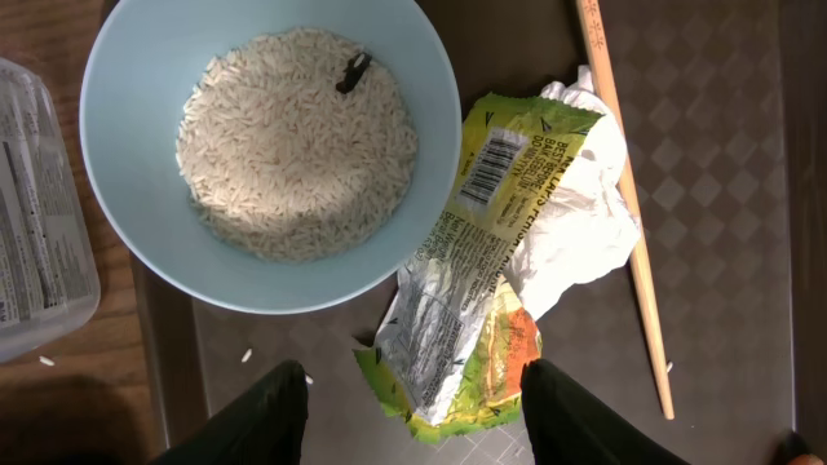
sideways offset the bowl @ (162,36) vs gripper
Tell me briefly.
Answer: Should be 8.7 cm to the left.
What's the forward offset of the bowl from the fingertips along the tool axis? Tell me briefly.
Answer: Close to 8.9 cm.
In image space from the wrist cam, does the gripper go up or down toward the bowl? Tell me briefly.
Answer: Up, in the camera frame.
